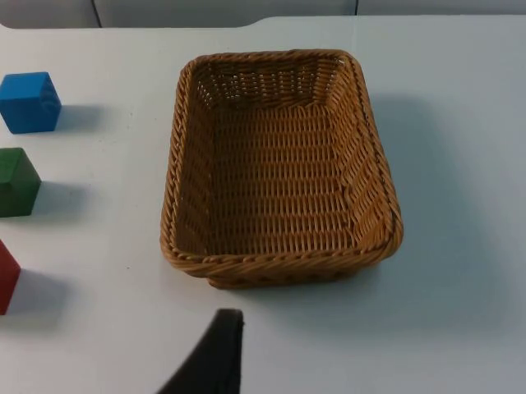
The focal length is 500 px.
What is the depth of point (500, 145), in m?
0.557
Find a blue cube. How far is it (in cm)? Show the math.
Position in the image: (29, 102)
Opposite edges: (28, 73), (32, 132)
Apparent span = √((32 − 28)² + (132 − 73)²) = 59 px
True span ≈ 6.8 cm
Distance = focal length × true span ÷ apparent span = 500 × 6.8 ÷ 59 = 57.6 cm
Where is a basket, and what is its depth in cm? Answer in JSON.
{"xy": [280, 197], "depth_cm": 51.5}
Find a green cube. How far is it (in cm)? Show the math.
Position in the image: (19, 176)
Opposite edges: (20, 148), (20, 215)
Apparent span = 215 − 148 = 67 px
True span ≈ 6.8 cm
Distance = focal length × true span ÷ apparent span = 500 × 6.8 ÷ 67 = 50.7 cm
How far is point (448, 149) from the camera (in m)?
0.556
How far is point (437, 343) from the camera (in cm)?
41.1
